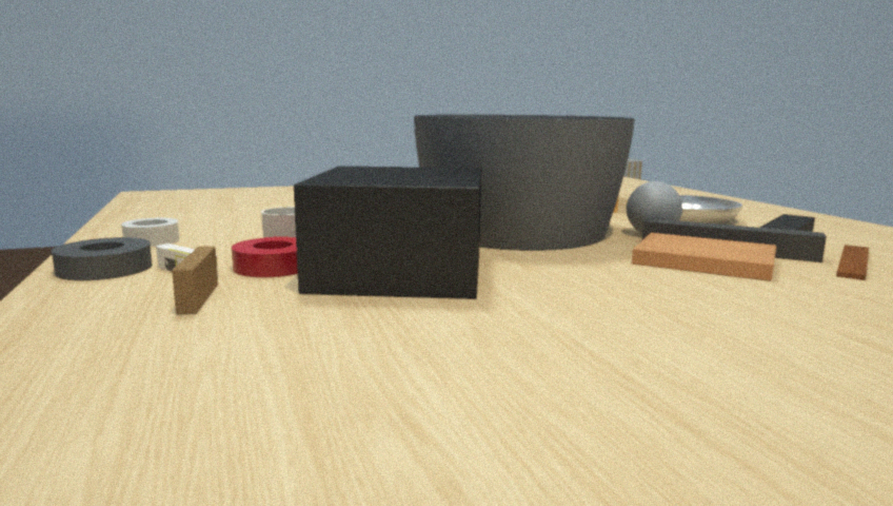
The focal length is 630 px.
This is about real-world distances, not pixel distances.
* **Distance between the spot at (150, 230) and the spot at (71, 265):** 116 millimetres
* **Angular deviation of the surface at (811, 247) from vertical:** 0°
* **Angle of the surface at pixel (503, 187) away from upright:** 10°
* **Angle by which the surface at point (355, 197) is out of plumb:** 0°
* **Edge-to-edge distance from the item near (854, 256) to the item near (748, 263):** 46 millimetres
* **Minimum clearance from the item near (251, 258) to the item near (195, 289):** 28 millimetres
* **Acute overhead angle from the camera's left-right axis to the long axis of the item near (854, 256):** 56°
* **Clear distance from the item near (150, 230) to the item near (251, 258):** 114 millimetres
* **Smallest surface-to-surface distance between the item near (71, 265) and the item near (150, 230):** 44 millimetres
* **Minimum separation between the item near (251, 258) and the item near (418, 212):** 10 millimetres
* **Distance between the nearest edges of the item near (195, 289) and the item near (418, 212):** 61 millimetres
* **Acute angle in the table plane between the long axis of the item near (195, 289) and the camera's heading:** 9°
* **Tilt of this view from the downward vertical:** 77°
